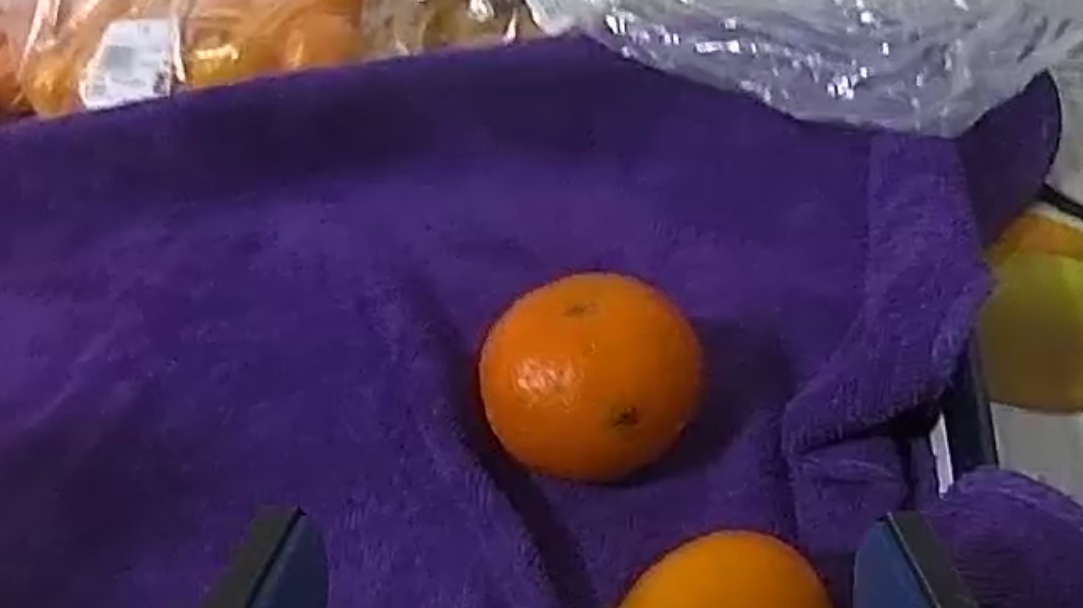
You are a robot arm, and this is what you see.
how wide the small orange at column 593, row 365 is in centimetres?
4.1 cm
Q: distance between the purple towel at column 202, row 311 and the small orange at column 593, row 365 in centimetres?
13.5 cm
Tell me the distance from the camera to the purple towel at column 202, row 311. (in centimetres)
26.6 cm
